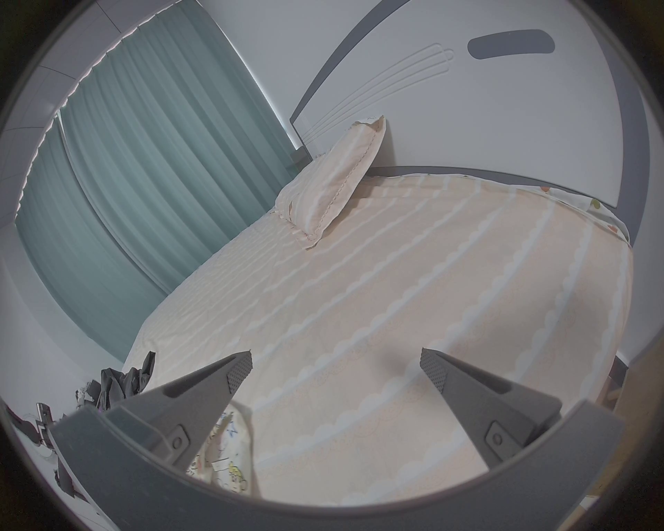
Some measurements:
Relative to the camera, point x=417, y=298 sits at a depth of 216 mm.
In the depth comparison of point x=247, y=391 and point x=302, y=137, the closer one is point x=247, y=391.
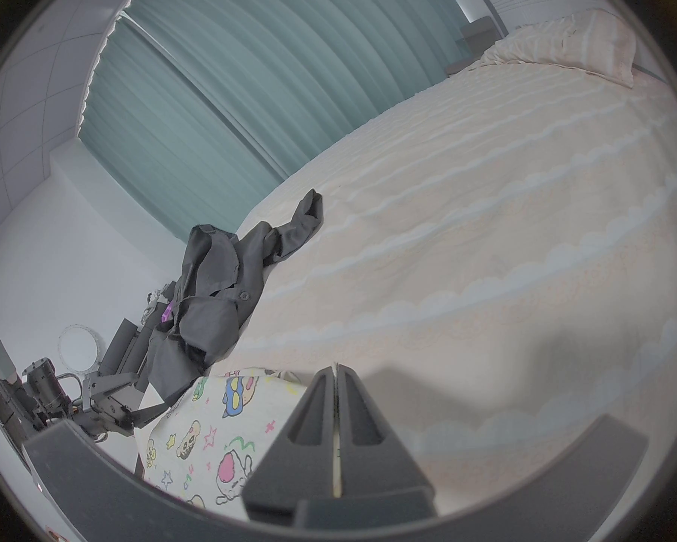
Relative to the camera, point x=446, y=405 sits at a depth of 79 mm.
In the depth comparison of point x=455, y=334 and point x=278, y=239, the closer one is point x=455, y=334.
